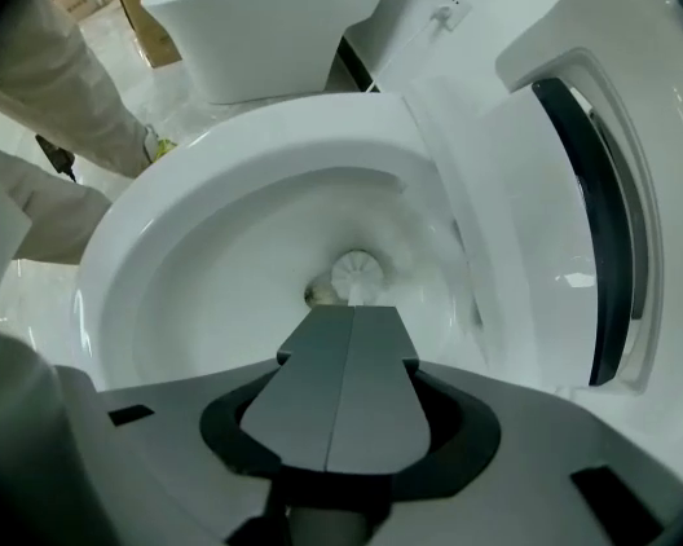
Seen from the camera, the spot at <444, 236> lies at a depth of 0.223 m.
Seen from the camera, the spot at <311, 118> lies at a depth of 0.135 m.
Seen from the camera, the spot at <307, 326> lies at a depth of 0.111 m.
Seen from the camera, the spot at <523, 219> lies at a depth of 0.123 m.
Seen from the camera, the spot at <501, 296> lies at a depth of 0.143 m.
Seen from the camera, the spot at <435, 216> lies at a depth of 0.217 m.
